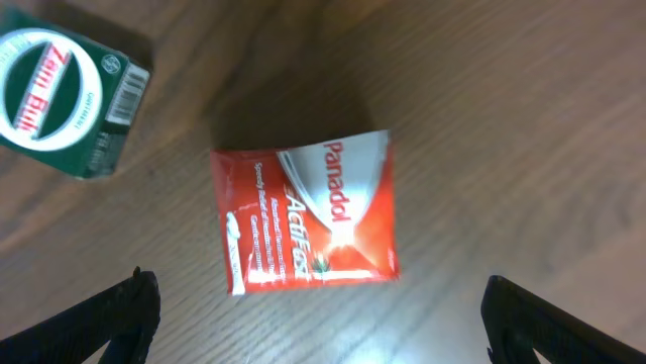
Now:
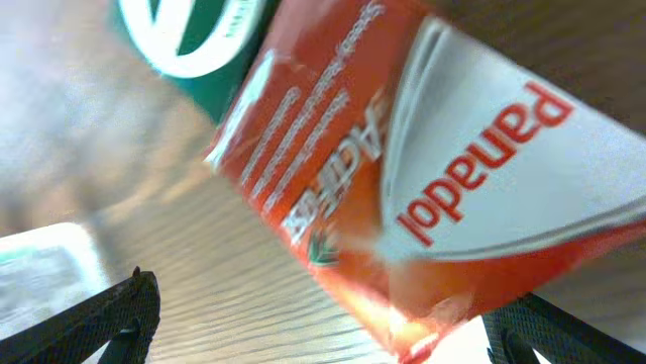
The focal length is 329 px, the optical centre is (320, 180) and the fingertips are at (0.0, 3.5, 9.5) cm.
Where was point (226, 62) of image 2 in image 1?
[75, 142]
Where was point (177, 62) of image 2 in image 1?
[35, 143]
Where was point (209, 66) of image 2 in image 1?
[62, 144]
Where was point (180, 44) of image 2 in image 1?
[38, 134]
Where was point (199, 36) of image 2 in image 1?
[53, 128]
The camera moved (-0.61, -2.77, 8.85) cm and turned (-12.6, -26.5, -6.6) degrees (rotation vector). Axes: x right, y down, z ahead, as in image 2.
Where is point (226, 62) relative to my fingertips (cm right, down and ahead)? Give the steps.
In image 1: (75, 142)
Lens distortion: small, but the shift is too small to rely on once the turn is undone
Estimated depth ≈ 9.2 cm
Right of the camera = (x − centre x) × depth ÷ focal length = (226 − 320) × 9.2 ÷ 329 = -2.6 cm
Down from the camera = (y − centre y) × depth ÷ focal length = (62 − 180) × 9.2 ÷ 329 = -3.3 cm
From the fingertips = (right, down, depth) − fingertips = (-2.6, -3.3, 9.2) − (0.0, 3.5, 9.5) = (-2.6, -6.8, -0.3) cm
If I closed now, would that point be between the fingertips? no
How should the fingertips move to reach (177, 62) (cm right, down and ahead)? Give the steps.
In image 1: (35, 143)
Lens distortion: small
With the camera's turn undone = (35, 143) rotated by (12.6, 26.5, 6.6) degrees = (236, 63)
Parallax in x = 236 − 177 = 59 px
Pixels from centre = 236 − 320 = -84 px
Depth = (focal length × move right − pixels from centre × move ahead) ÷ parallax = (329 × (-0.61) − (-84) × 8.85) ÷ 59 = (-200.69 − (-743.4)) ÷ 59 = 542.71 ÷ 59 = 9.2 cm
Right of the camera = (x − centre x) × depth ÷ focal length = (177 − 320) × 9.2 ÷ 329 = -4.0 cm
Down from the camera = (y − centre y) × depth ÷ focal length = (62 − 180) × 9.2 ÷ 329 = -3.3 cm
From the fingertips = (right, down, depth) − fingertips = (-4.0, -3.3, 9.2) − (0.0, 3.5, 9.5) = (-4.0, -6.8, -0.3) cm
If I closed now, would that point be between the fingertips? no
